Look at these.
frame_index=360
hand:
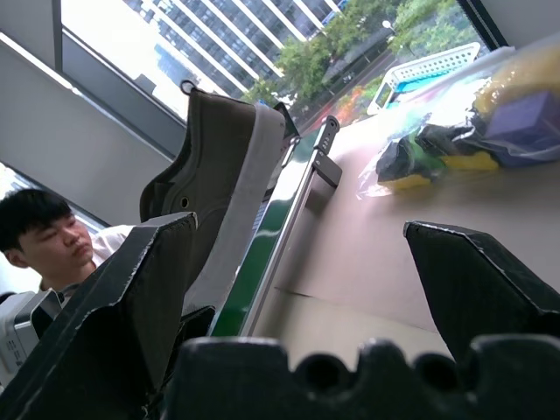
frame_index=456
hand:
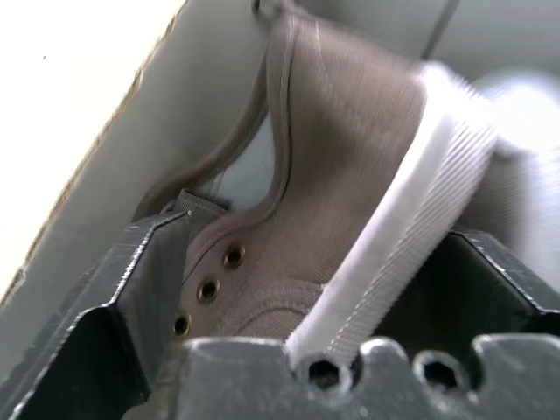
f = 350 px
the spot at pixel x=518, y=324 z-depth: 6 cm.
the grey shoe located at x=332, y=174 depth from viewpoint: 9 cm.
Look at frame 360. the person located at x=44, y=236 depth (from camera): 87 cm.
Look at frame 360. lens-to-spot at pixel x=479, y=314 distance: 7 cm.
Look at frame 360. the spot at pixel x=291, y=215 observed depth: 53 cm.
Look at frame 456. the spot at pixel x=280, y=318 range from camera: 9 cm.
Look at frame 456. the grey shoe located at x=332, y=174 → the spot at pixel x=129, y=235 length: 5 cm.
